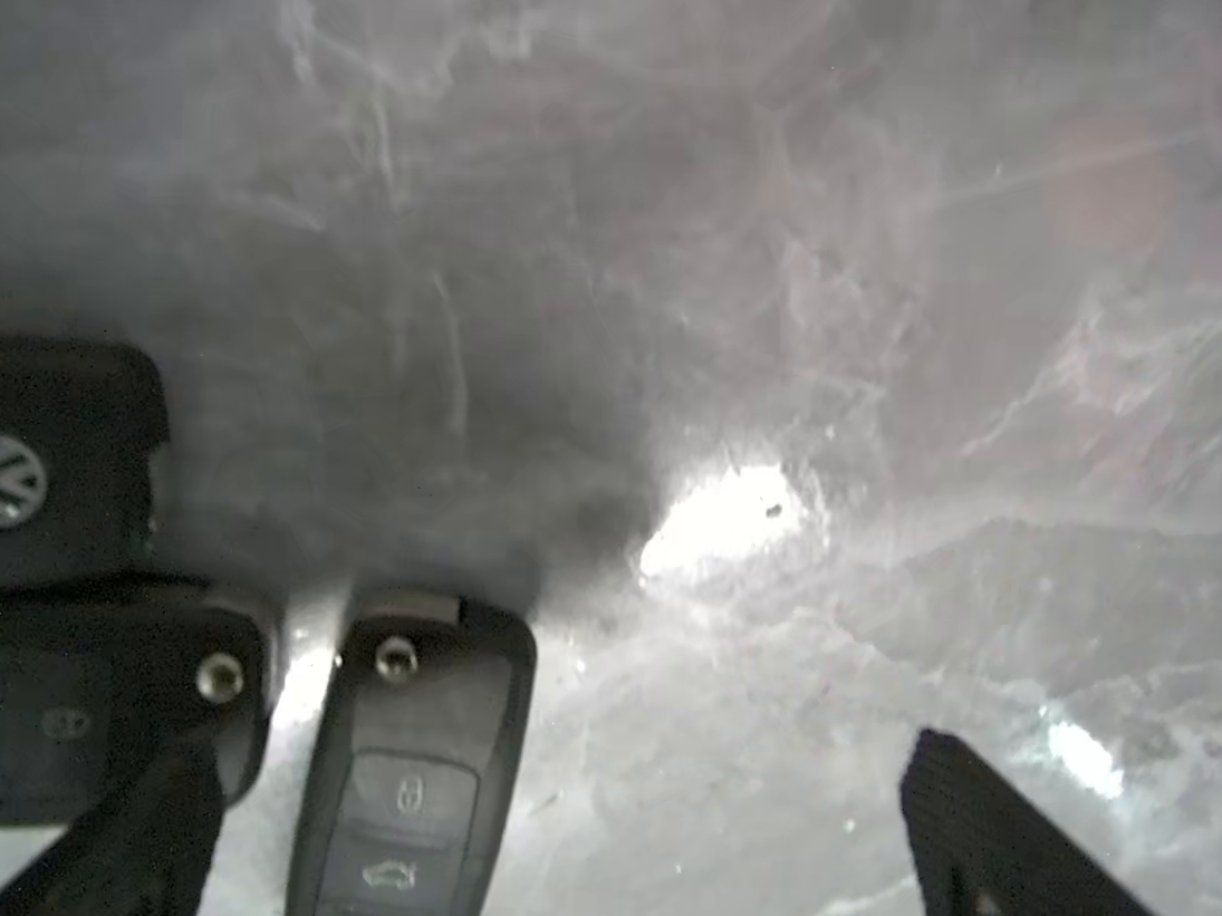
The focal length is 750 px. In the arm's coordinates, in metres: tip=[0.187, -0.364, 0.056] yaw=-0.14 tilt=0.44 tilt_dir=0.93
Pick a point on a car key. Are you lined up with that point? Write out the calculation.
Car key: pixel (438, 662)
Where the gripper would land: (539, 654)
Error right in the image ≈ -0.016 m
Error up in the image ≈ 0.001 m
Image right, in the arm's axes = (cos(yaw), sin(yaw)) = (cos(-0.14), sin(-0.14)) = (0.990, -0.140)
Image up, in the arm's axes = (-sin(yaw), cos(yaw)) = (0.140, 0.990)
Move = error right * image right + error up * image up = -0.016 * (0.990, -0.140) + 0.001 * (0.140, 0.990) = (-0.016, 0.003) m
Target = tip + move = (0.187, -0.364) + (-0.016, 0.003) = (0.171, -0.361) m
Distance to move = sqrt((-0.016)^2 + 0.003^2) = 0.016 m
Lined up (within 0.02 m)? 0.016 < 0.02, so yes
